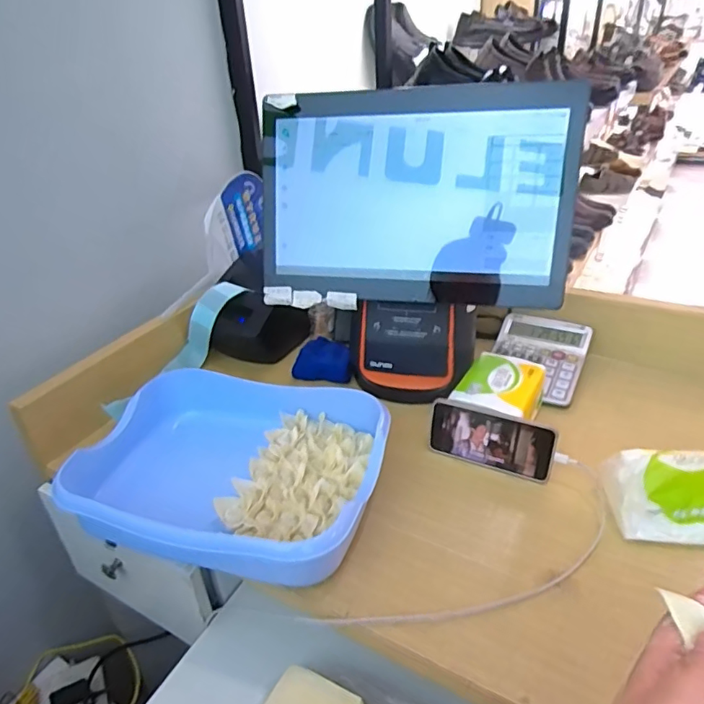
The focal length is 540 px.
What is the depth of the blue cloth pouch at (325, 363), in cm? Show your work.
Edges: (291, 370), (352, 371)
Actual span across the view ≈ 9.9 cm
Span in the image = sqrt((352 - 291)^2 + (371 - 370)^2) = 61 px
Depth = focal length * actual span / span in the image = 540 * 9.9 / 61 = 87.6 cm
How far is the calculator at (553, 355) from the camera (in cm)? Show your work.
Edges: (495, 340), (582, 369)
Actual span across the view ≈ 14.0 cm
Span in the image = sqrt((582 - 495)^2 + (369 - 340)^2) = 92 px
Depth = focal length * actual span / span in the image = 540 * 14.0 / 92 = 82.2 cm
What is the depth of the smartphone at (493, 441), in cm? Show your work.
Edges: (431, 422), (553, 457)
Actual span across the view ≈ 15.5 cm
Span in the image = sqrt((553 - 431)^2 + (457 - 422)^2) = 127 px
Depth = focal length * actual span / span in the image = 540 * 15.5 / 127 = 65.9 cm
